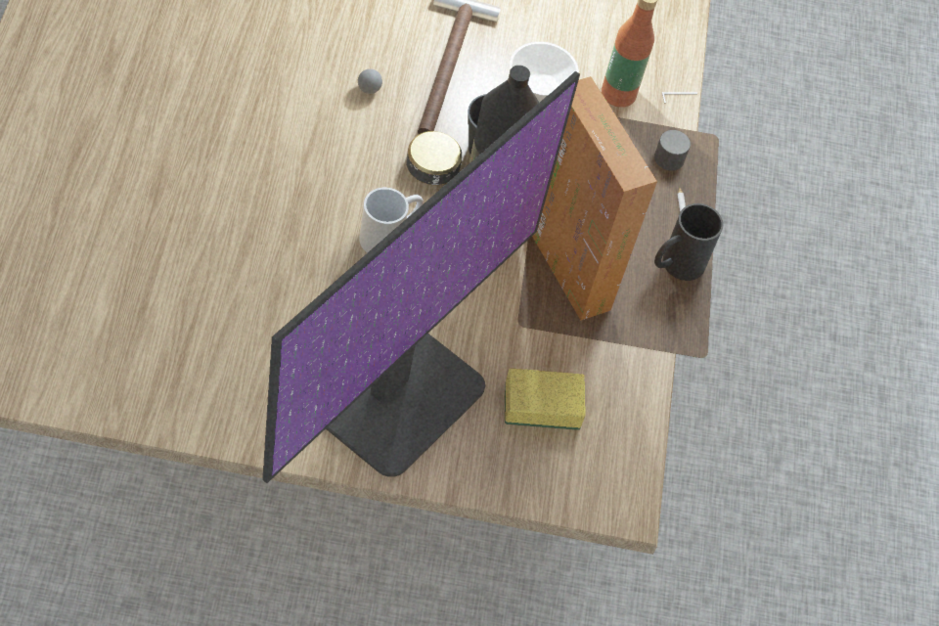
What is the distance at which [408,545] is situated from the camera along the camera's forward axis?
3.023 m

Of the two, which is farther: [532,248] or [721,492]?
[721,492]

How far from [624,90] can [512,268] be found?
15.15 inches

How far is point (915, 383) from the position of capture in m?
3.348

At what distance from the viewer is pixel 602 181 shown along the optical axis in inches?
93.89

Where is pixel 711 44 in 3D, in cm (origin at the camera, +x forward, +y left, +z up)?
(376.6, -52.5, 58.2)

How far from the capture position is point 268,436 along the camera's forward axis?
213.4 cm

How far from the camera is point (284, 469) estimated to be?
2400mm

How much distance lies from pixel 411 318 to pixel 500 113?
36.3 cm

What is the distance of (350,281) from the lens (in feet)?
6.613

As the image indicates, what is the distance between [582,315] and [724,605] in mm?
735

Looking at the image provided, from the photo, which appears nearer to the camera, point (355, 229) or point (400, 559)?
point (355, 229)

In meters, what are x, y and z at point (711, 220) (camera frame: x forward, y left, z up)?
(2.626, -0.366, 0.140)

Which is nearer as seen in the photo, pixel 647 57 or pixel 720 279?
pixel 647 57

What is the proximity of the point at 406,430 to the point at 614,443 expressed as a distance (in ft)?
0.988

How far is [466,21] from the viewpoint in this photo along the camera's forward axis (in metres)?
2.867

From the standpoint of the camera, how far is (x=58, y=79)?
2720 millimetres
